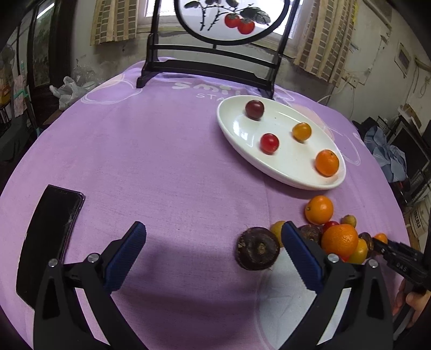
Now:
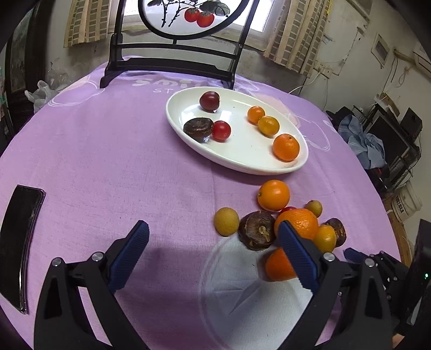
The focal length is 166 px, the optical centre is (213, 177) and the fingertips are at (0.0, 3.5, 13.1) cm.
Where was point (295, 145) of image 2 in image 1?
[335, 162]
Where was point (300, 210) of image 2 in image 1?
[345, 226]
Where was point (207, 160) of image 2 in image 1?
[260, 172]
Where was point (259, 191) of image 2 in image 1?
[308, 206]
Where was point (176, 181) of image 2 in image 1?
[233, 193]
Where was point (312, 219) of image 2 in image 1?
[355, 233]
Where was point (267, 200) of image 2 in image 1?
[315, 215]
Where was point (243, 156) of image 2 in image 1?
[291, 170]
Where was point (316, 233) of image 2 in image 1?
[356, 246]
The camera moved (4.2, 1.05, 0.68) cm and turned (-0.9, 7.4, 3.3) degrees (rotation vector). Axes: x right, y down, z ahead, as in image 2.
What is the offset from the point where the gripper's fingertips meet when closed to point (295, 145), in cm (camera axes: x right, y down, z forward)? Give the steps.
Same point in image 1: (335, 162)
Lens distortion: too large to triangulate
Depth by eye ≈ 23.5 cm
Right of the camera ≈ 13.0 cm
Down from the camera ≈ -5.0 cm
Offset = (right, down, depth) - fingertips = (13.0, -5.0, 23.5) - (0.0, 3.5, 13.1) = (13.0, -8.5, 10.4) cm
Between the fingers? no
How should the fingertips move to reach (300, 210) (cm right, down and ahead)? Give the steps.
Same point in image 1: (345, 226)
Lens distortion: too large to triangulate
Depth by eye ≈ 13.6 cm
Right of the camera ≈ 8.1 cm
Down from the camera ≈ 3.1 cm
Offset = (right, down, depth) - fingertips = (8.1, 3.1, 13.6) - (0.0, 3.5, 13.1) = (8.1, -0.4, 0.5) cm
Between the fingers? no
